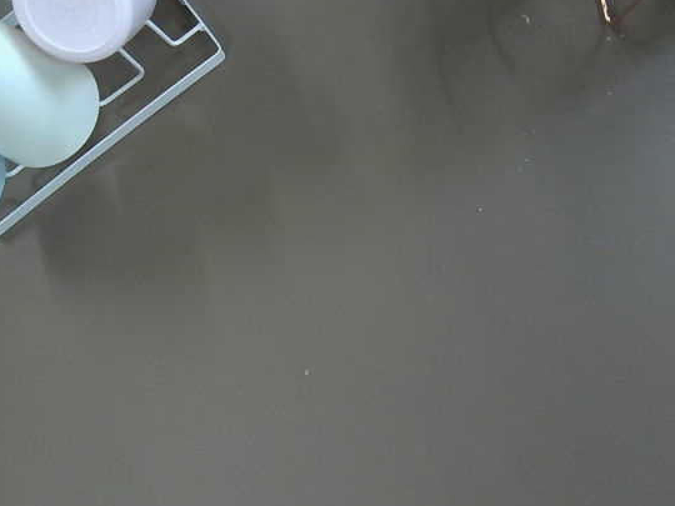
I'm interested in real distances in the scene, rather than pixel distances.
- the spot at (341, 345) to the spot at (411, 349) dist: 0.05 meters
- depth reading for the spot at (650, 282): 0.42 meters
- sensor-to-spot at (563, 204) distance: 0.42 meters
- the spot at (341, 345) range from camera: 0.42 meters
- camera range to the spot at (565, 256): 0.42 meters
